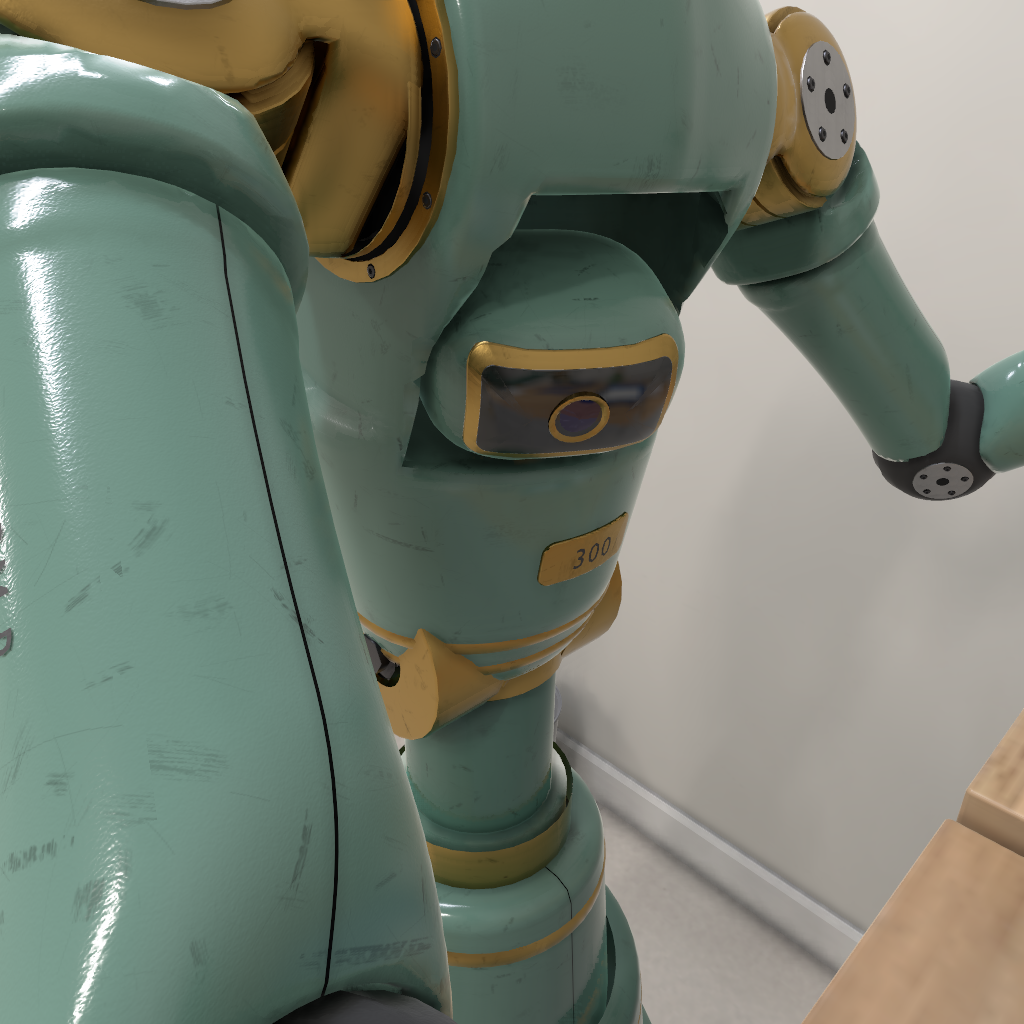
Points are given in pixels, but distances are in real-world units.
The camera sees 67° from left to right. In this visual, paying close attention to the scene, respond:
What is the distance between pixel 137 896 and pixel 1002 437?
554mm

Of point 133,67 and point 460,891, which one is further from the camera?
point 460,891

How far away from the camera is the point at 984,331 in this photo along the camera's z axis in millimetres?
837

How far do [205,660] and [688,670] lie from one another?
124.4 cm

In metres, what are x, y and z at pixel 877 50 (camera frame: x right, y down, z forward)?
(0.396, -0.500, 0.838)

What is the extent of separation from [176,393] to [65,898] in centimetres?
8.1

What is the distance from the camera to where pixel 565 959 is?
1.556 ft

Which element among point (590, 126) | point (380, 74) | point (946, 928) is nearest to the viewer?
point (380, 74)

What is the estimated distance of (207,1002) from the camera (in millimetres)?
97

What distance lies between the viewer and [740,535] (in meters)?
1.138

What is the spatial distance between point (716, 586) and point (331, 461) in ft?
3.153

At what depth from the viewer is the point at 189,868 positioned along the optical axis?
0.100 meters

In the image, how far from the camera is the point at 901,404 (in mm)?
500

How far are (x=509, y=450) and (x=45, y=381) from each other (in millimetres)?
182

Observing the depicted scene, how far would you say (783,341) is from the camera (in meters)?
1.007

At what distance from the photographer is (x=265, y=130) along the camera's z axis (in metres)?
0.198

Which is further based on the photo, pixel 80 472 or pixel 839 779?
pixel 839 779

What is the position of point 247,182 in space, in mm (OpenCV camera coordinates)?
(-58, -73, 171)

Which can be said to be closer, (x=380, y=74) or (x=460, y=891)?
(x=380, y=74)

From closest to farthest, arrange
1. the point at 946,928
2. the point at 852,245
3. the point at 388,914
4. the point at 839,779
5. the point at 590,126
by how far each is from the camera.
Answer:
the point at 388,914
the point at 590,126
the point at 946,928
the point at 852,245
the point at 839,779

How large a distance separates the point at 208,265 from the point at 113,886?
0.380ft

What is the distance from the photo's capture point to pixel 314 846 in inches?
4.40

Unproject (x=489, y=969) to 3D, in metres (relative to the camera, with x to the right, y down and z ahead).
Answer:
(-0.013, 0.267, 0.451)
